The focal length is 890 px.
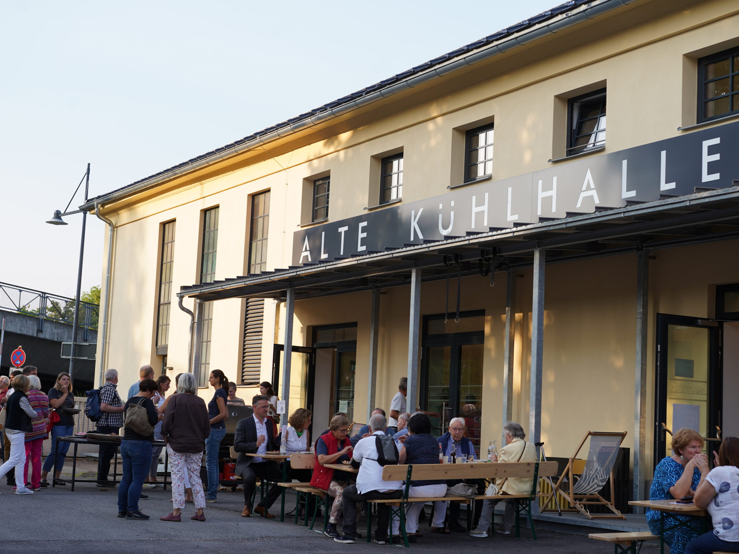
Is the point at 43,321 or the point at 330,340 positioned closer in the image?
the point at 330,340

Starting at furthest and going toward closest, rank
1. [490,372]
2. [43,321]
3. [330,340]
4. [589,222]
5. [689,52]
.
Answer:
[43,321] > [330,340] > [490,372] > [689,52] > [589,222]

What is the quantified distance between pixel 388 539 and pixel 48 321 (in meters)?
25.2

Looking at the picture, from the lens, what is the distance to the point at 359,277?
13.1m

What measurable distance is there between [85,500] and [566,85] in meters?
8.36

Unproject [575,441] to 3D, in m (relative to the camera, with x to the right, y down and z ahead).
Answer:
(2.70, 2.16, 11.79)

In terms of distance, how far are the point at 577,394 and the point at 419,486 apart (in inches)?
148

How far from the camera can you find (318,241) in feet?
52.4

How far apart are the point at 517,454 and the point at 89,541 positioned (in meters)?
4.46

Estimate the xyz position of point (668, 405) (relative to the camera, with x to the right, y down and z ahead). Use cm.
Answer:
(351, 151, 1058)

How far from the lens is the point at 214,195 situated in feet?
66.3

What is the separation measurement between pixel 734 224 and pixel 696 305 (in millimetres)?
1205

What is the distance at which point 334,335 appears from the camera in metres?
16.7

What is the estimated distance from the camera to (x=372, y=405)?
15402mm

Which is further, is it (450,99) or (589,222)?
(450,99)

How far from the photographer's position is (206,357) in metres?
19.8

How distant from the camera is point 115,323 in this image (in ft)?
77.5

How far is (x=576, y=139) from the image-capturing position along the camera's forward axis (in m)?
12.5

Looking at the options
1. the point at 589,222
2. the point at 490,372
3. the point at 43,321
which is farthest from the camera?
the point at 43,321

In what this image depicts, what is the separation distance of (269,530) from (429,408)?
5.82 m

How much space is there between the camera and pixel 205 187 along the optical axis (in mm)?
20561

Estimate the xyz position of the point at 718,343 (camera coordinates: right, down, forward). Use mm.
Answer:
(4163, 790, 10748)

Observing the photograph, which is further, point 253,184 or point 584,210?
point 253,184
